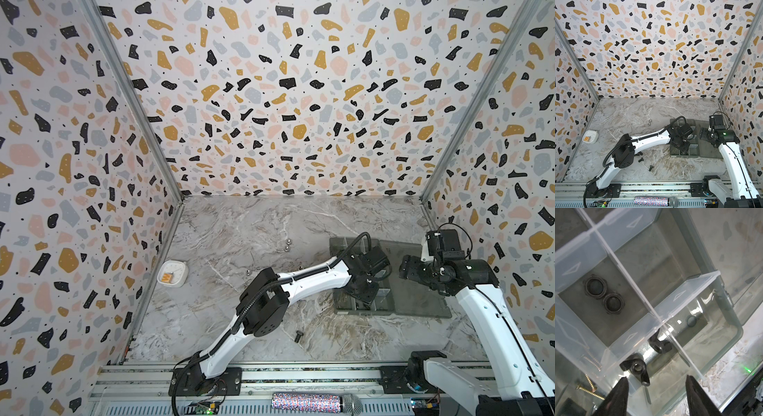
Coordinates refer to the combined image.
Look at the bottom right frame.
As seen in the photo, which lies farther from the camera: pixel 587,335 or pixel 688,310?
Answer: pixel 688,310
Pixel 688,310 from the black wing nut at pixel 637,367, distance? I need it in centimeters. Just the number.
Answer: 9.6
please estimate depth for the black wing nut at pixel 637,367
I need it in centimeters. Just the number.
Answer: 14.1
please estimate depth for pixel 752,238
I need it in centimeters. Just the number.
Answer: 17.4
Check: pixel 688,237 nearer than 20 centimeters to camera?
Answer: yes
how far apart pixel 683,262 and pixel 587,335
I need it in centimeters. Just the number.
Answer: 13.5
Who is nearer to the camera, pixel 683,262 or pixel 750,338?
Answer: pixel 683,262
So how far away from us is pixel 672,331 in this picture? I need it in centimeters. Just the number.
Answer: 15.8
